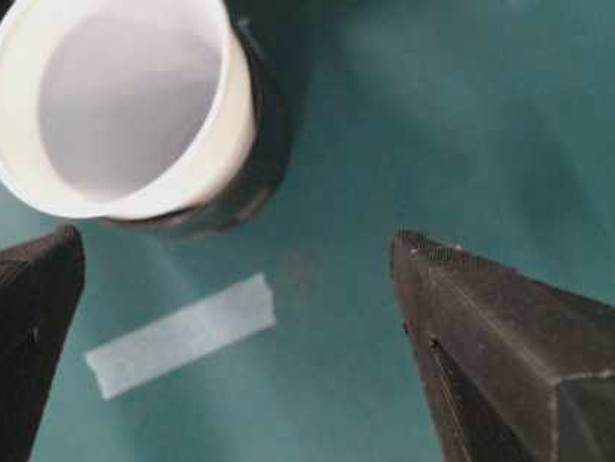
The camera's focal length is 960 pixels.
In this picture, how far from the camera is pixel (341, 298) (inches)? 13.2in
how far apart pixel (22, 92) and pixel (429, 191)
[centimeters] 14.0cm
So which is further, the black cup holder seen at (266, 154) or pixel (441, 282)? the black cup holder seen at (266, 154)
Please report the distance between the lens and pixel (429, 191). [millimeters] 334mm
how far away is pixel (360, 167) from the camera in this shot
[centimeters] 33.8cm
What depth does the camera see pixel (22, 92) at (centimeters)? 28.3cm
